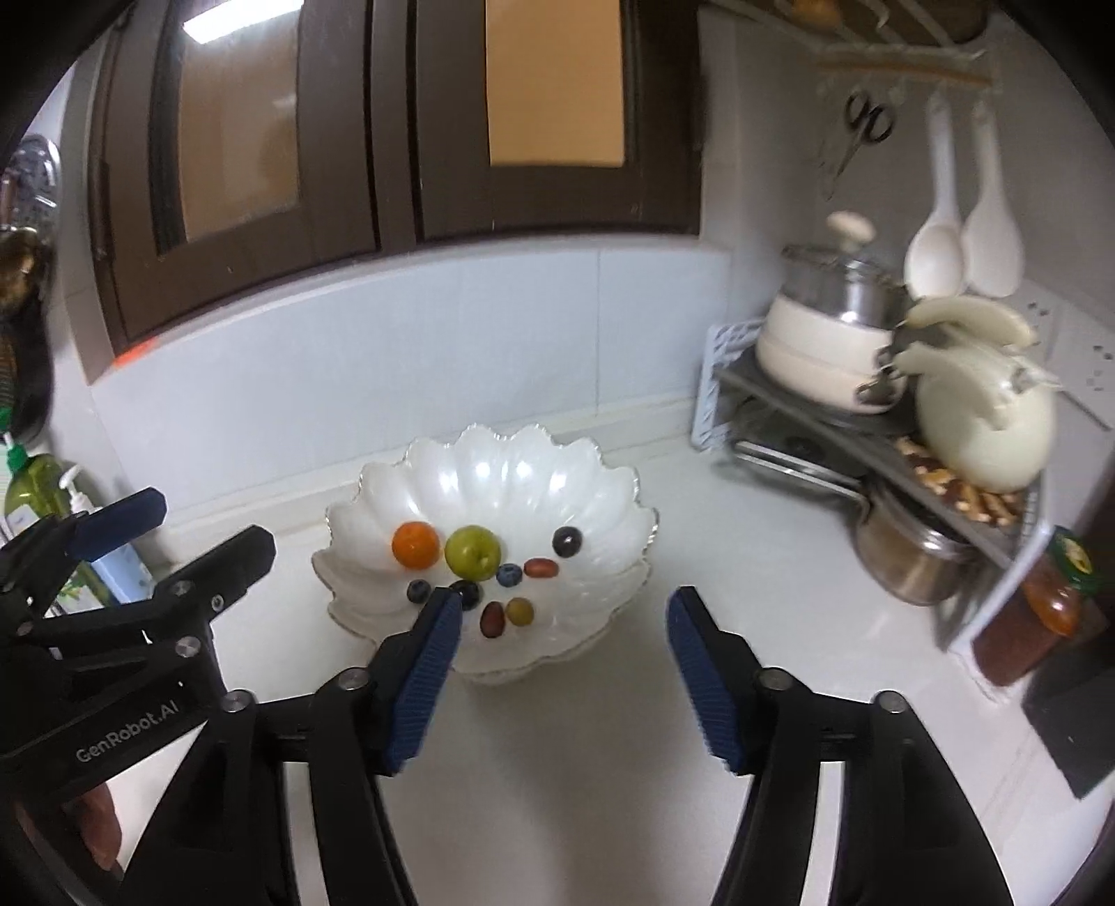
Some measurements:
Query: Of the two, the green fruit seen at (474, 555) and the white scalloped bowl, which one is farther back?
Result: the white scalloped bowl
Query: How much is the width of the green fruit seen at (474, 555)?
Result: 1.9 inches
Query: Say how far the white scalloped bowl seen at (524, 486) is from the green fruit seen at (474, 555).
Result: 4.7 inches
